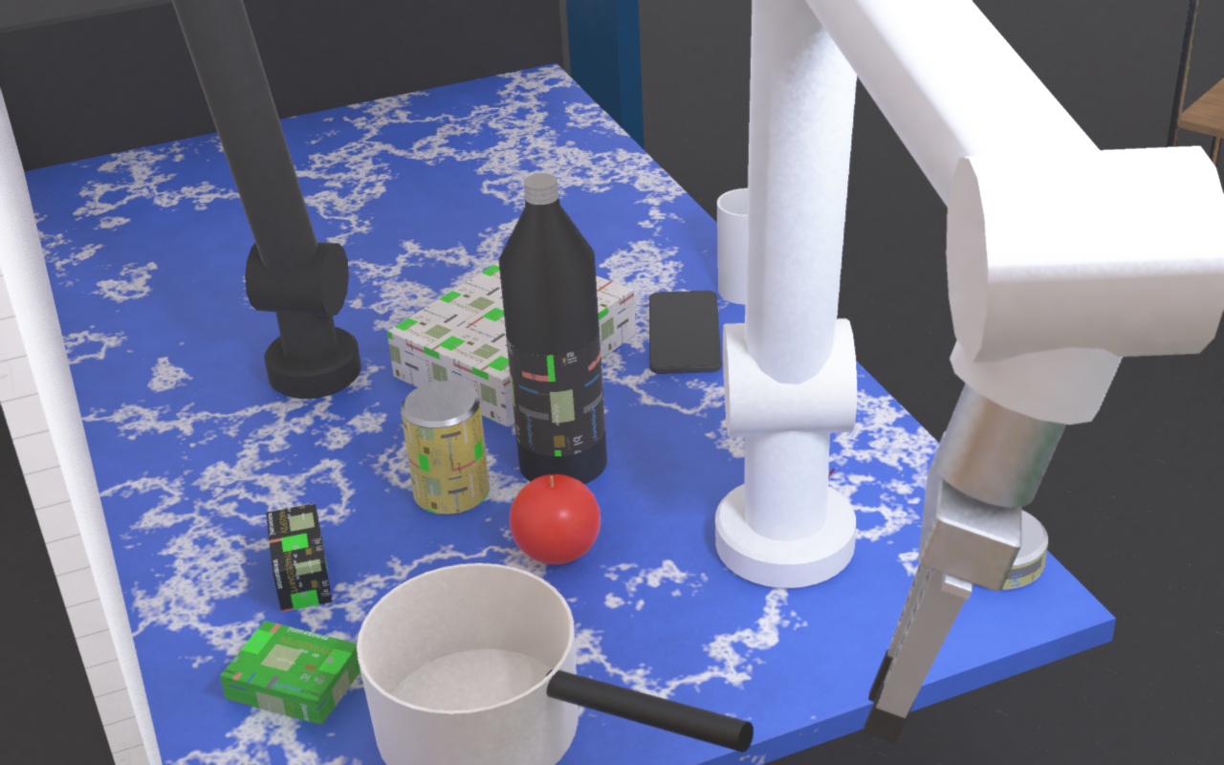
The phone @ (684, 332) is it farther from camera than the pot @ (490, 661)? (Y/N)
Y
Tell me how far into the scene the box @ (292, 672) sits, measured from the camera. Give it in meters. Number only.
1.32
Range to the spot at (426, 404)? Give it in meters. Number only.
1.50
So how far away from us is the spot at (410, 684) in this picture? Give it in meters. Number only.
1.34
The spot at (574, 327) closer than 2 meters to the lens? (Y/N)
Y
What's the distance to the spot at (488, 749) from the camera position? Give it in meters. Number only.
1.21
